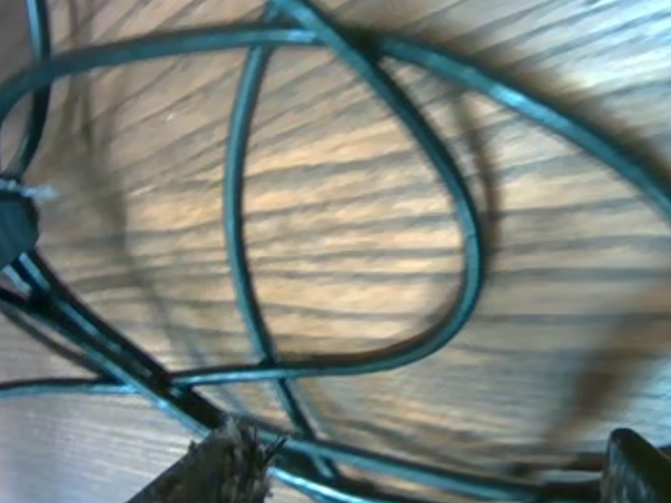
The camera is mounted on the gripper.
Prompt: Which is further into the scene, the spot at (121, 81) or the spot at (109, 469)?
Response: The spot at (109, 469).

Prompt: Looking at this photo, what's the depth of the spot at (320, 339)? Answer in mm.
Response: Around 160 mm.

Prompt: how far is the spot at (109, 469) from the spot at (432, 366) in real life
Answer in mm.
Response: Around 201 mm.

